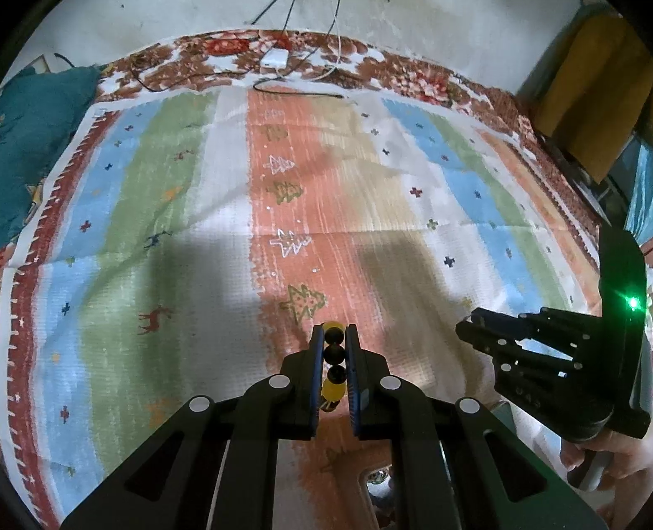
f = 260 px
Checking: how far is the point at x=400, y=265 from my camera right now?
Close to 0.278 m.

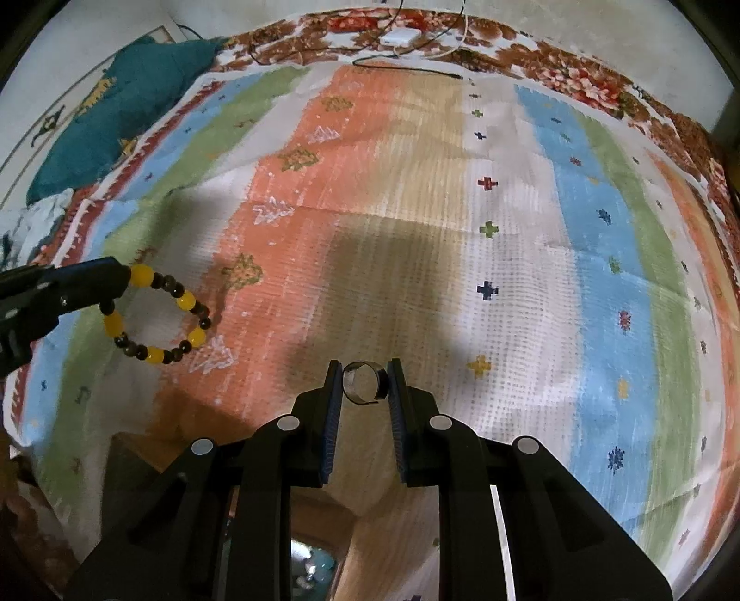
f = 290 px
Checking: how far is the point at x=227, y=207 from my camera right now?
Close to 0.245 m.

